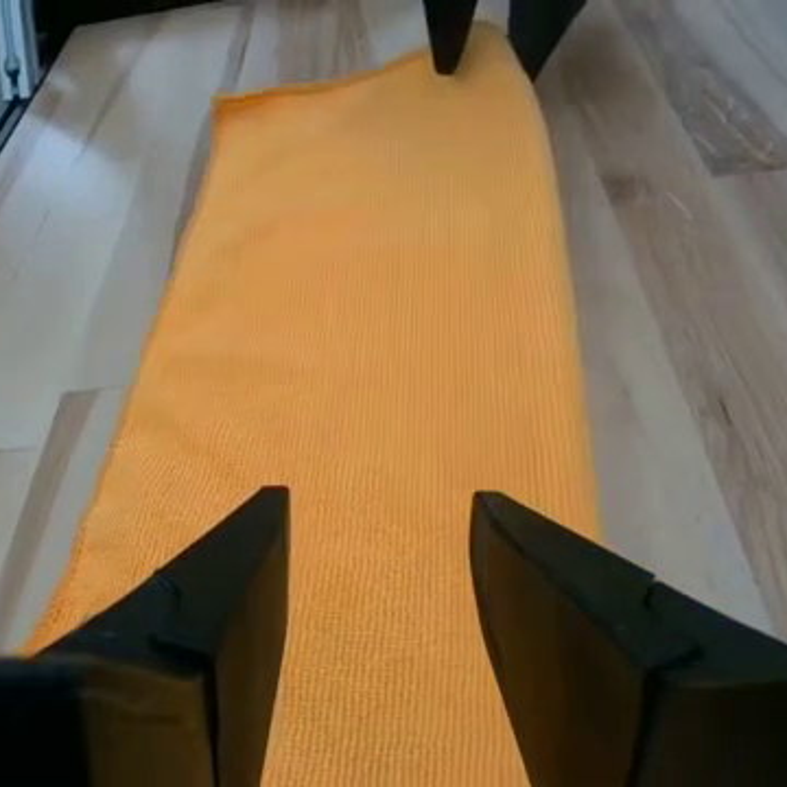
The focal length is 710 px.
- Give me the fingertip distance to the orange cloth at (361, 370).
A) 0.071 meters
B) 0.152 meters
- B
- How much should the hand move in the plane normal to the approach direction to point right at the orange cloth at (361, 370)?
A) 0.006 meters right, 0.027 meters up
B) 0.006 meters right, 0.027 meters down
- B
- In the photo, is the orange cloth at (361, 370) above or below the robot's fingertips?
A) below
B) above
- B
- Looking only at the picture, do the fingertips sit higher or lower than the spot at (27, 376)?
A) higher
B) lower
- B
